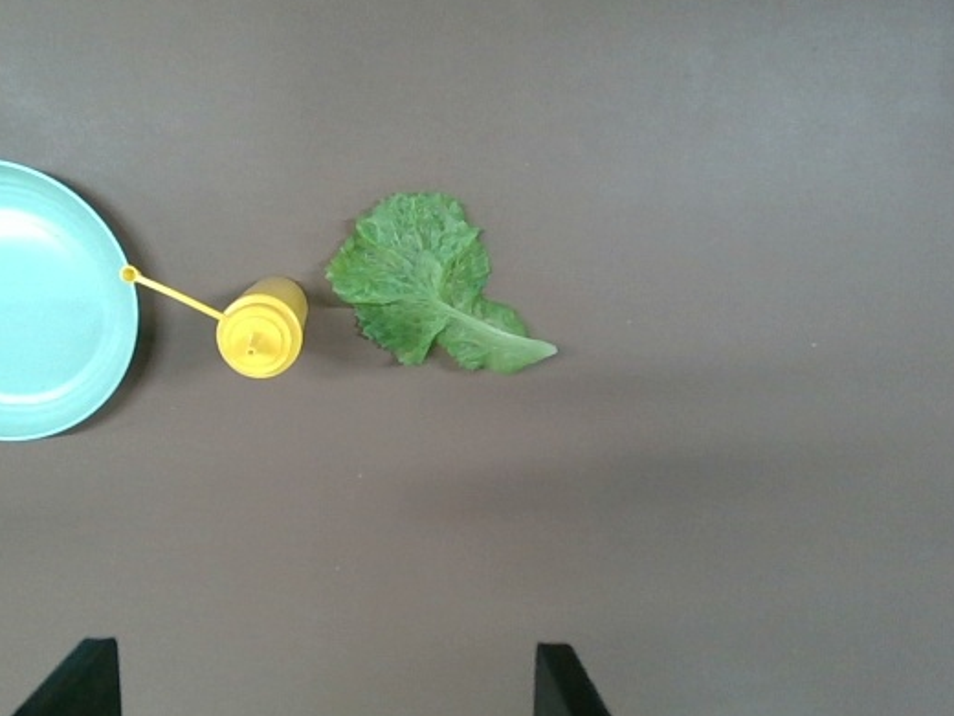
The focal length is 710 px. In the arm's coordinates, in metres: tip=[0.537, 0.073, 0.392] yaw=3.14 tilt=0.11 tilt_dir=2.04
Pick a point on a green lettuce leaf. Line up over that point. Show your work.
Green lettuce leaf: pixel (410, 268)
Spot straight below the gripper: (336, 372)
Offset right in the picture ≈ 0.055 m
Offset up in the picture ≈ 0.078 m
Picture right, in the arm's axes = (cos(yaw), sin(yaw)) = (cos(3.14), sin(3.14)) = (-1.000, 0.002)
Picture up, in the arm's axes = (-sin(yaw), cos(yaw)) = (-0.002, -1.000)
Move = offset right · picture right + offset up · picture up = 0.055 · (-1.000, 0.002) + 0.078 · (-0.002, -1.000) = (-0.055, -0.078) m
New position = tip + move = (0.537, 0.073) + (-0.055, -0.078) = (0.482, -0.005) m
Length of the move = √((-0.055)² + (-0.078)²) = 0.095 m
Lined up to begin with (within 0.02 m)? 0.095 ≥ 0.02, so no
